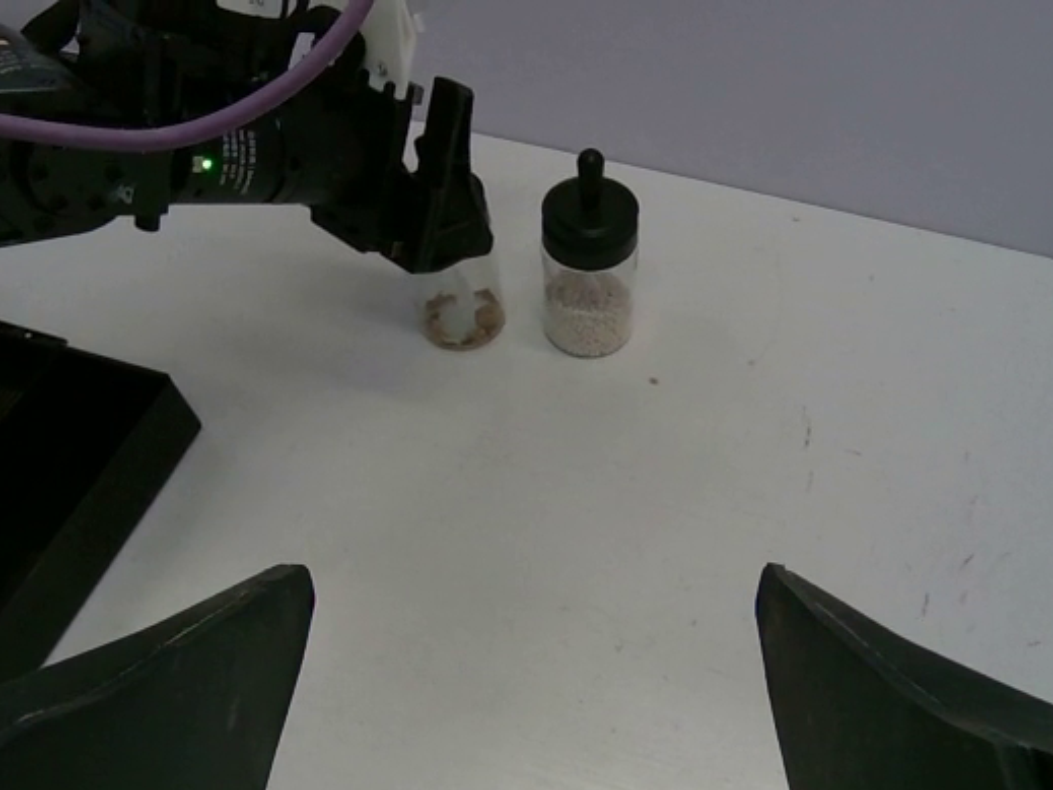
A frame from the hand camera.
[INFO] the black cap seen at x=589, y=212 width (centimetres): 6
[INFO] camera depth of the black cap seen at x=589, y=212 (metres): 0.49
